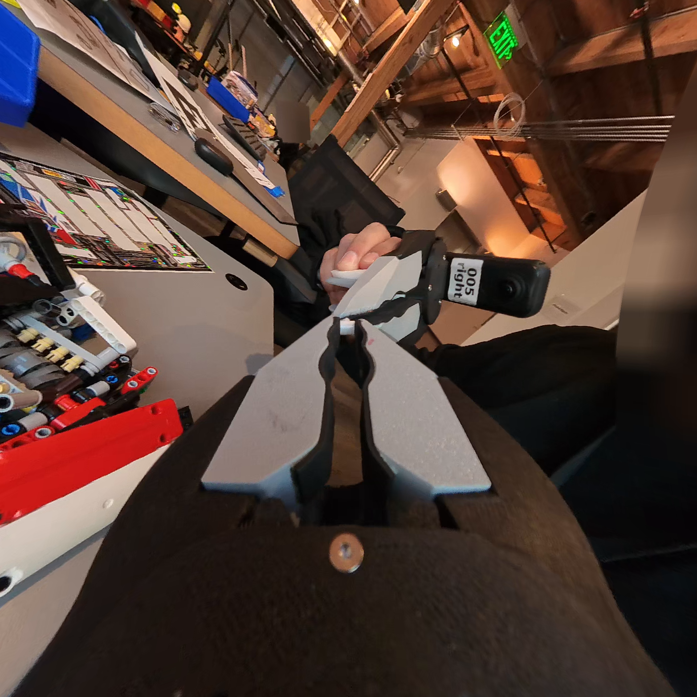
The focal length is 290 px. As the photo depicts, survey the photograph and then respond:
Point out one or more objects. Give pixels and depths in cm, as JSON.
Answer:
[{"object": "partly built Lego model", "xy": [56, 373], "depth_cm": 14.9}, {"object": "blue bin", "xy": [15, 64], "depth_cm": 26.1}]

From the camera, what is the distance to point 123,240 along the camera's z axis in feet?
1.025

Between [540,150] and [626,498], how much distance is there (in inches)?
185.84

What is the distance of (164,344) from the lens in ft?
0.831

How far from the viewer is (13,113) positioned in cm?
26.6

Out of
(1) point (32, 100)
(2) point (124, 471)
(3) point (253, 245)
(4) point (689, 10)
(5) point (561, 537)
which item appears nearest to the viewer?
(5) point (561, 537)

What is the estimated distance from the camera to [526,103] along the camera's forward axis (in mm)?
3318

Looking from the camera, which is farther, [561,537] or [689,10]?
[689,10]

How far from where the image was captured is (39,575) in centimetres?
12.0

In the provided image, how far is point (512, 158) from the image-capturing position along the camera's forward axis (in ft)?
15.289

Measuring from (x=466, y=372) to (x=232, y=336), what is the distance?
1.009 ft

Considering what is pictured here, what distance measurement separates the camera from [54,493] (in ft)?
0.378

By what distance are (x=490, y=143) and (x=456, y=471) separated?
616.1 centimetres

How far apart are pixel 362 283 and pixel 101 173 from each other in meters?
0.426

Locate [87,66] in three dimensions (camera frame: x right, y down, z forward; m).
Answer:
(-0.331, -0.357, 0.371)

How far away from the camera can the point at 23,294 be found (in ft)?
0.463

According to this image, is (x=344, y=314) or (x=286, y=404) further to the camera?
(x=344, y=314)

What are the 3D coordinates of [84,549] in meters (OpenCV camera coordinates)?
(-0.121, 0.092, 0.134)
